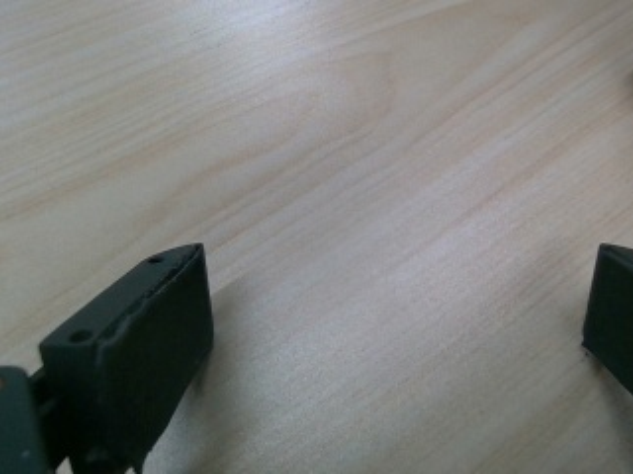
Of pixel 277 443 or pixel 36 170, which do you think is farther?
pixel 36 170

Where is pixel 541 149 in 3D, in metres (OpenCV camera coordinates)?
(0.069, -0.027, 0.126)

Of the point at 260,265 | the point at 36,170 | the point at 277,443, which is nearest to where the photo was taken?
the point at 277,443

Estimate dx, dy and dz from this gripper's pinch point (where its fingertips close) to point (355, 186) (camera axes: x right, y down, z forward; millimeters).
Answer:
(-8, -22, 13)

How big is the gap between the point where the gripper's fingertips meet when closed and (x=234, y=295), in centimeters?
4.1

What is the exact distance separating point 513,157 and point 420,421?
0.081 meters

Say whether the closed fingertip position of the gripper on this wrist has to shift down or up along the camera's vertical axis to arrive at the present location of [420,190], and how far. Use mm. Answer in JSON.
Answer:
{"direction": "up", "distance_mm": 21}

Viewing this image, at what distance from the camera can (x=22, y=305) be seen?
4.58 inches

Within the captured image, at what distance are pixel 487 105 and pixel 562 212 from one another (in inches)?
1.71

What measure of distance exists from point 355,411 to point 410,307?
28 mm

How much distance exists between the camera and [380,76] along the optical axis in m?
0.145

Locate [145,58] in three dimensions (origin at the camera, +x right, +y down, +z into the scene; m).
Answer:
(-0.060, -0.064, 0.158)

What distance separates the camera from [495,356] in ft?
0.326

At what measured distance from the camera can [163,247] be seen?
12.1cm

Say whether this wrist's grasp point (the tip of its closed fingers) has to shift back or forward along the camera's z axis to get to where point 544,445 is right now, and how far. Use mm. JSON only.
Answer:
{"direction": "back", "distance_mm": 23}

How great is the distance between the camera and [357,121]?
137mm

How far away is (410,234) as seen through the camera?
0.382ft

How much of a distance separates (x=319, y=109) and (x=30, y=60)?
0.349 feet

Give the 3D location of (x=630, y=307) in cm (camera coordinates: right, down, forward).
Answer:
(5.7, 1.3, 7.3)

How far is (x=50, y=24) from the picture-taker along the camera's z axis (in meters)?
0.169

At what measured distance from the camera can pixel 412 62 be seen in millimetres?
147

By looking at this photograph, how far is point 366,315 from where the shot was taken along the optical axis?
10.7 centimetres

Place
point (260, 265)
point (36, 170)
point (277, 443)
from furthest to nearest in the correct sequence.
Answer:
point (36, 170) → point (260, 265) → point (277, 443)

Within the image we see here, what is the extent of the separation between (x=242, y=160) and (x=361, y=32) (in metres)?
0.069

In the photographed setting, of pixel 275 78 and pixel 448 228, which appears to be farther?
pixel 275 78

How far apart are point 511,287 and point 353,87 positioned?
0.270 feet

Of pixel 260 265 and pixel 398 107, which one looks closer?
pixel 260 265
